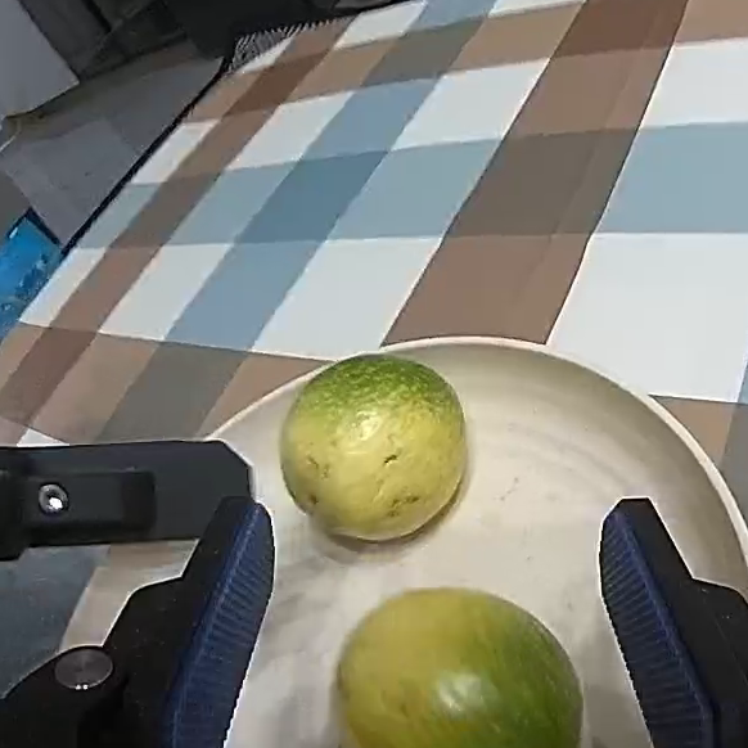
Operator: If y grows downward from the top of the photo, does the yellow-green fruit at (458,706) have a bigger y than the green speckled fruit at (374,446)?
Robot: yes
Operator: Is `depth(the green speckled fruit at (374,446)) - depth(the yellow-green fruit at (458,706))` positive or negative?
Robot: positive
Operator: If this scene were split into depth-ordered layers for compositing, would the layer for the green speckled fruit at (374,446) sit below the layer for the yellow-green fruit at (458,706)?
Robot: yes
